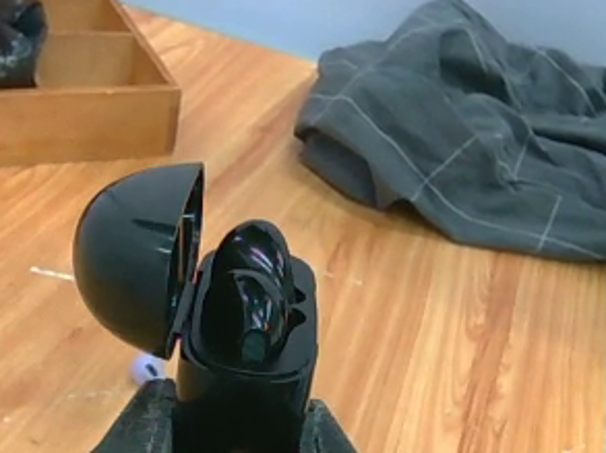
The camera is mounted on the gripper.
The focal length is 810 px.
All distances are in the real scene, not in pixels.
Prompt: Length of the straight line joining point (340, 11) and point (474, 323)?
Response: 42.8 cm

Prompt: Compared with point (340, 11), is point (571, 207) closer to the camera? (Y/N)
Response: Y

Prompt: Point (439, 381) — depth?
Response: 41.5 cm

